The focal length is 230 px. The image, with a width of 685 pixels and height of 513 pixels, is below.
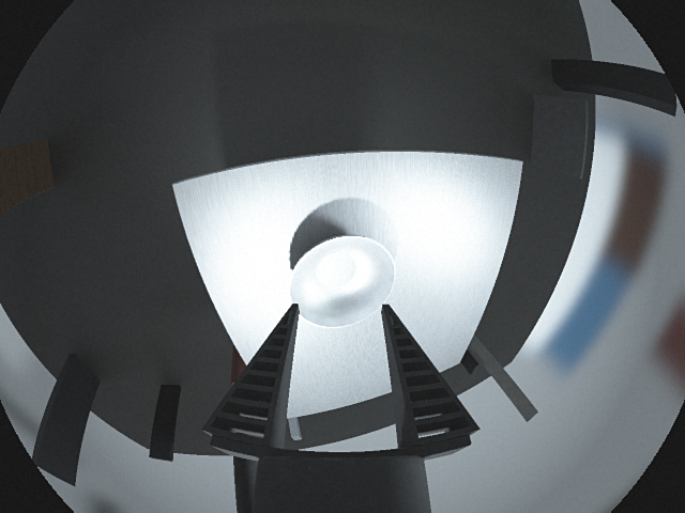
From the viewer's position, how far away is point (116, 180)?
0.807 metres

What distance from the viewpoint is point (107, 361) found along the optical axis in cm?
129.3

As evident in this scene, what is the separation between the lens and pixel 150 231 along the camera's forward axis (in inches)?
40.12

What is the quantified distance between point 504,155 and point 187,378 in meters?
3.435

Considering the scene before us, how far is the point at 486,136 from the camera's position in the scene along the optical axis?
1.307 meters

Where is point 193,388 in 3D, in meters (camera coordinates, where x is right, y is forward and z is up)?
(-1.508, 1.723, -1.335)

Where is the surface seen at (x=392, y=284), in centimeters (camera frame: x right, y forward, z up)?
(8.8, 40.2, -5.0)

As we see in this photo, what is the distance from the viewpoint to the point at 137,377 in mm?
1483

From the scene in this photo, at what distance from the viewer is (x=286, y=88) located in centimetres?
90.7

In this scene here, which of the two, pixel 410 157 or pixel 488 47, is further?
pixel 488 47

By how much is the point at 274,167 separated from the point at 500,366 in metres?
2.829

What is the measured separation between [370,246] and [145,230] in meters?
1.365

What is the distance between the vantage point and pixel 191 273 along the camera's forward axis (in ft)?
3.996

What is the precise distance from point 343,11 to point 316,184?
126.5cm

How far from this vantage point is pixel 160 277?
1160 millimetres

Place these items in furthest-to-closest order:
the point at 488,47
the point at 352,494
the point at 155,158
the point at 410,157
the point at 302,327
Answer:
the point at 488,47, the point at 155,158, the point at 302,327, the point at 410,157, the point at 352,494

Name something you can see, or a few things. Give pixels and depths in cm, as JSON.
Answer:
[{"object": "bowl", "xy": [341, 281], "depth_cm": 43.5}]

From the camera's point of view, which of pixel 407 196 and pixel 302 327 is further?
pixel 302 327
